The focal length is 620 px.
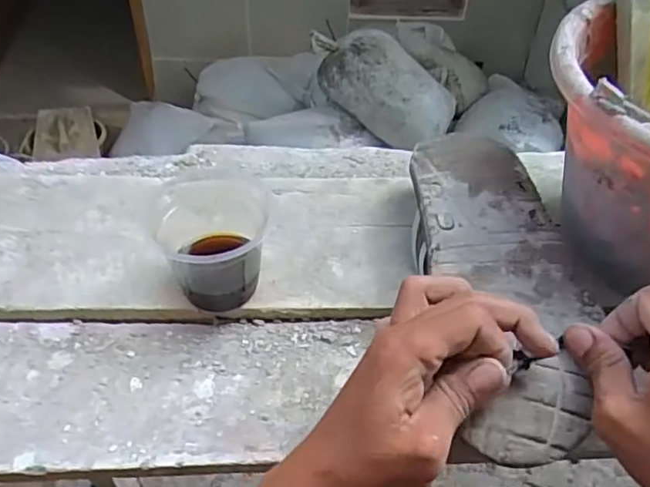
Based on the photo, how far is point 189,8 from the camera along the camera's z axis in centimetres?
228.8

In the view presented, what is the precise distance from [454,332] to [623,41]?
0.281 metres

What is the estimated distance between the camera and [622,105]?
1.143 feet

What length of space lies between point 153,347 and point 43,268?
111 mm

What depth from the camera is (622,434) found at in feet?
0.997

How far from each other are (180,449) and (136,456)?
0.026 metres

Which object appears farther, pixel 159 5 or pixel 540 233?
pixel 159 5

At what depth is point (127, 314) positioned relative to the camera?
0.458m

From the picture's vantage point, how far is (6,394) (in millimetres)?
418

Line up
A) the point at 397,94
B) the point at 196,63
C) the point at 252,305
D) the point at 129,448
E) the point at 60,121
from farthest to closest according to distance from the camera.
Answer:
the point at 196,63 > the point at 60,121 > the point at 397,94 > the point at 252,305 > the point at 129,448

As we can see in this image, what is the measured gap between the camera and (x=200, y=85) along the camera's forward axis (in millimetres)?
2297

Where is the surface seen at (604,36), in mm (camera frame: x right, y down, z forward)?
(211, -156, 458)

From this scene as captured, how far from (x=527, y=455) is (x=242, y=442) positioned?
0.174 meters

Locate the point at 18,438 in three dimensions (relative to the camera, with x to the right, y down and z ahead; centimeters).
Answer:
(-19.2, 12.3, 39.6)

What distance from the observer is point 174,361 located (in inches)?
17.20

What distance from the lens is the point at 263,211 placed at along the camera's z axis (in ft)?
1.718

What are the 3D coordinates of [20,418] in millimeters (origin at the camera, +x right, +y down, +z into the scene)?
(-196, 113, 406)

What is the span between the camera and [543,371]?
354mm

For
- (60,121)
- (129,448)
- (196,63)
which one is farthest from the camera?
(196,63)

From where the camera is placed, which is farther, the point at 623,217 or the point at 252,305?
the point at 252,305

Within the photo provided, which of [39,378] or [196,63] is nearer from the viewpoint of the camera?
[39,378]

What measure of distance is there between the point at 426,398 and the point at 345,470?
55 mm

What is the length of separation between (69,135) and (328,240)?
1.864 metres
